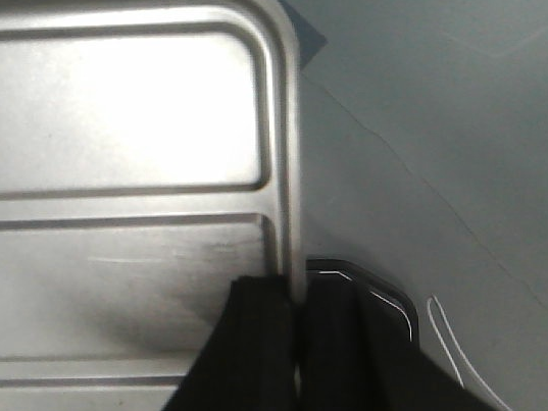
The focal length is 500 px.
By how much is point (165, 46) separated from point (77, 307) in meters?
0.071

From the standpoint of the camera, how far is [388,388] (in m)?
0.070

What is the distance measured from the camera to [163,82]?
11.0 centimetres

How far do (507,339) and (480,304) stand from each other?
3.13 inches

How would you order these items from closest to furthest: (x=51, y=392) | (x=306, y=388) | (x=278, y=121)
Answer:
1. (x=306, y=388)
2. (x=278, y=121)
3. (x=51, y=392)

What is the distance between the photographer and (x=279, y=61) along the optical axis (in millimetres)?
102

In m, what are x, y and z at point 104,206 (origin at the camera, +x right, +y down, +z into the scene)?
(-0.039, 0.000, 0.118)

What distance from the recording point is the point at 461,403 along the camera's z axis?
67 mm

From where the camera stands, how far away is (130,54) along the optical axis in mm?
106

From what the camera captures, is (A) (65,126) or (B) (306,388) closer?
(B) (306,388)

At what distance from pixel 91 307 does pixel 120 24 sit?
7.1 cm

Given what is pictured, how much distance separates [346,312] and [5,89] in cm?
9.2

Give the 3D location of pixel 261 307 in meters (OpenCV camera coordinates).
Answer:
(-0.002, 0.019, 0.093)

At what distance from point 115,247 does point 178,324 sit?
0.025m

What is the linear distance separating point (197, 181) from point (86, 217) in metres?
0.032

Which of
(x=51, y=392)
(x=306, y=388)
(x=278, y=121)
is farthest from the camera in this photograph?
(x=51, y=392)

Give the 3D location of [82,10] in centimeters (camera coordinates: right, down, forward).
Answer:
(-3.8, -3.9, 10.0)

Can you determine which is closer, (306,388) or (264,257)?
(306,388)

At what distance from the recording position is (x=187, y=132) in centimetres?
12.0

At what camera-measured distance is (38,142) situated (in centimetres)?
12.2

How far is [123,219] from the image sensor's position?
119 mm

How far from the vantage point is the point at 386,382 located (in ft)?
0.234
